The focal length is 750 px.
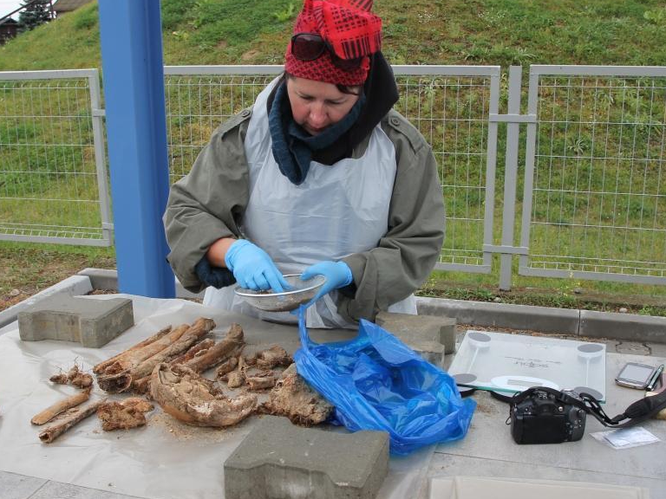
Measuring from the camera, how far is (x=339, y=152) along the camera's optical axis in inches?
89.5

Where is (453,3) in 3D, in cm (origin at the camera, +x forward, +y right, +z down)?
(1068, 172, -349)

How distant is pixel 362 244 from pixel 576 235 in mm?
2977

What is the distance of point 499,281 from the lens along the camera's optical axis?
17.1 feet

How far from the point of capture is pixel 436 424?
5.75ft

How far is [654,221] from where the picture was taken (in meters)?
4.78

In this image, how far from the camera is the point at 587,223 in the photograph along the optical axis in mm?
4842

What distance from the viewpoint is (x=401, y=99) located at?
565 cm

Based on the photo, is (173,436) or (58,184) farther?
(58,184)

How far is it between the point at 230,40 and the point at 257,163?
29.6 ft

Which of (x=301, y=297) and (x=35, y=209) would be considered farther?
(x=35, y=209)

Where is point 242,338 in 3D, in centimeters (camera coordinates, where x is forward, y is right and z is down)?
(234, -28, 28)

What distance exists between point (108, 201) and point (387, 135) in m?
3.83

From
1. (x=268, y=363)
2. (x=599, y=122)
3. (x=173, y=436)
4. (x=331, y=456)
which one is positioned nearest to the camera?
(x=331, y=456)

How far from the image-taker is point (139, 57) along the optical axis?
2976 millimetres

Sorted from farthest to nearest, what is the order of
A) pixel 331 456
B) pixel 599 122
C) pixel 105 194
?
1. pixel 105 194
2. pixel 599 122
3. pixel 331 456

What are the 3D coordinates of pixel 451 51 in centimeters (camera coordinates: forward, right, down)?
(955, 151, -252)

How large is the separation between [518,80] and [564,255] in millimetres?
1198

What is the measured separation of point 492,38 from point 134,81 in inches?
302

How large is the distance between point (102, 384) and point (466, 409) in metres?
0.97

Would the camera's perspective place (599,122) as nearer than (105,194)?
Yes

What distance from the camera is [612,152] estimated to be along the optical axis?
5181 mm

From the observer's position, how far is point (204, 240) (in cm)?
221
